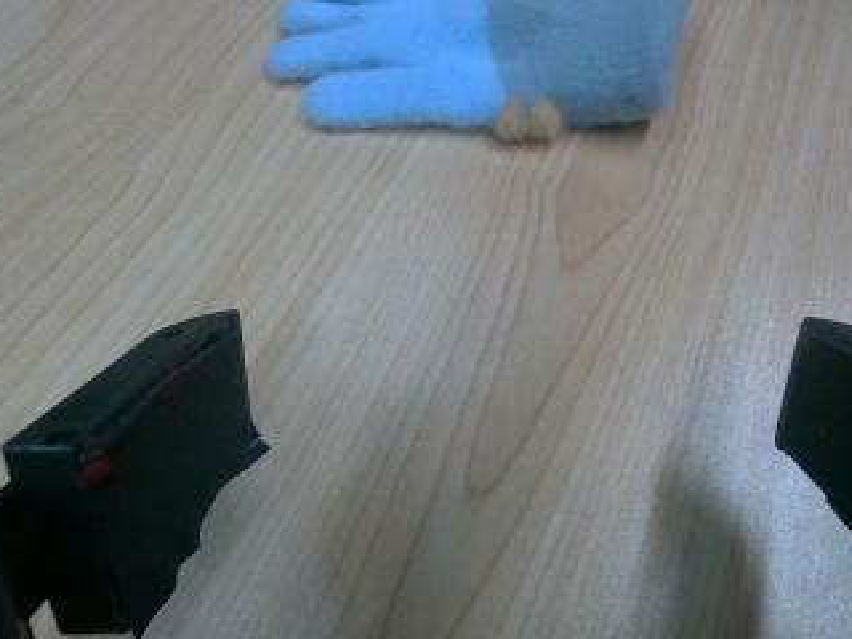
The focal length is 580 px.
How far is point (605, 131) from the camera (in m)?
0.163
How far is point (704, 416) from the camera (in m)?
0.118
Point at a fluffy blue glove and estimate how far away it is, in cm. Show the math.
Pixel: (520, 67)
Edges: (270, 69), (672, 69)
Apparent size = 672 − 270 = 402 px
True size ≈ 12.2 cm
Distance from the camera = focal length × true size ÷ apparent size = 580 × 12.2 ÷ 402 = 17.6 cm
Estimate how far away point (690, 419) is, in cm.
11.7
